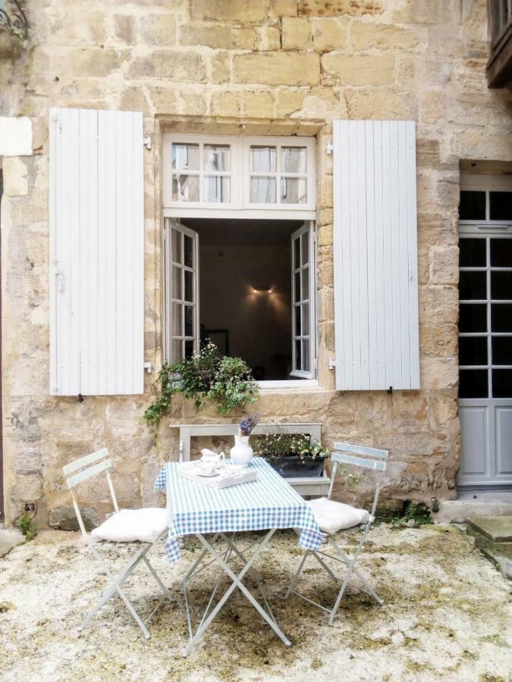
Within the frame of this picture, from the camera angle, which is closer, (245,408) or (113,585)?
(113,585)

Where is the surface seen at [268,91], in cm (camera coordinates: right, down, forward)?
(10, -200, 433)

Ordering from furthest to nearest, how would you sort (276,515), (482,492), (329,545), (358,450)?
(482,492) > (329,545) > (358,450) > (276,515)

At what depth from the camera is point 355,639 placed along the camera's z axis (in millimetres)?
2672

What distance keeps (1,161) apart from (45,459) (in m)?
2.36

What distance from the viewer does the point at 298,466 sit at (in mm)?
4102

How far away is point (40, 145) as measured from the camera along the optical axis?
166 inches

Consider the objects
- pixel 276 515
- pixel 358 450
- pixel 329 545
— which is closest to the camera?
pixel 276 515

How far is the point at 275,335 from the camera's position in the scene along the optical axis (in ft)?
35.5

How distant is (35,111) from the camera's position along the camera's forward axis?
166 inches

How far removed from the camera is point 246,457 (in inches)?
124

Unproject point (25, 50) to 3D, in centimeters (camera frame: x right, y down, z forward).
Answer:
(-179, -226, 421)

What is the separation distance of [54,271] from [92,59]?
170 cm

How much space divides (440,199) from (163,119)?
2.35 metres

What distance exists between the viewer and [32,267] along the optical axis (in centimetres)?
421

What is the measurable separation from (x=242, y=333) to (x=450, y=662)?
8591mm

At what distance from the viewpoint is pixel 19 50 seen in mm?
4203

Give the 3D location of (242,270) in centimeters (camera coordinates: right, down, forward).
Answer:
(-27, -140, 1072)

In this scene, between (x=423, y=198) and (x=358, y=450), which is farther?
(x=423, y=198)

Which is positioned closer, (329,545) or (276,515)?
(276,515)

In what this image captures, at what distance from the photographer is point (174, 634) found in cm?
272

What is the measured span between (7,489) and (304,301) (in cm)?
288

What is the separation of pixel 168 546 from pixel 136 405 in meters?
1.97
